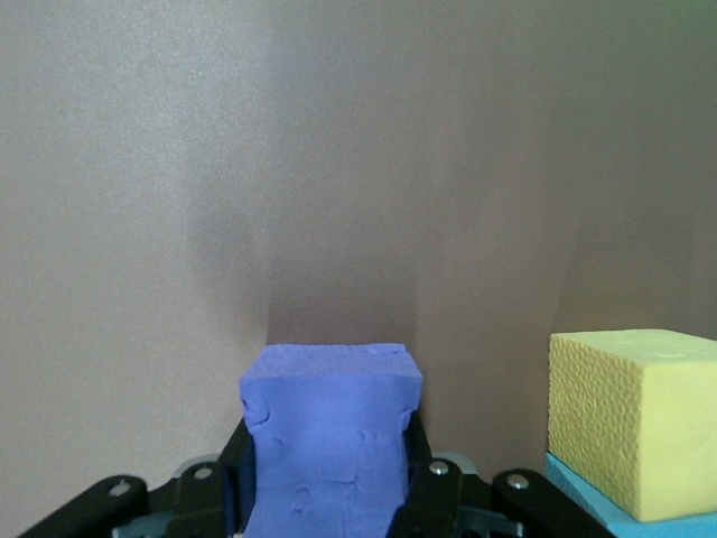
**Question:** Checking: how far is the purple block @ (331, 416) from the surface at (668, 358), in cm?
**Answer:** 13.0 centimeters

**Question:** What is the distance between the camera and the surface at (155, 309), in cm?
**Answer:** 18.4 centimeters

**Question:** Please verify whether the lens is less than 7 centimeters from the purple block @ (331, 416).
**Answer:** Nope

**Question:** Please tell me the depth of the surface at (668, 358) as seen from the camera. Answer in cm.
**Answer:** 16.3 centimeters

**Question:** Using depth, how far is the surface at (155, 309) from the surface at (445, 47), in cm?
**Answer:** 17.3 centimeters

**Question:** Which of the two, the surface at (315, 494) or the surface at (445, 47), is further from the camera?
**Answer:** The surface at (445, 47)

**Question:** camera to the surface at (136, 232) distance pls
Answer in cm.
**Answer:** 18.1 centimeters

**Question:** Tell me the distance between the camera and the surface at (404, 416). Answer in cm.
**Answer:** 13.7 centimeters

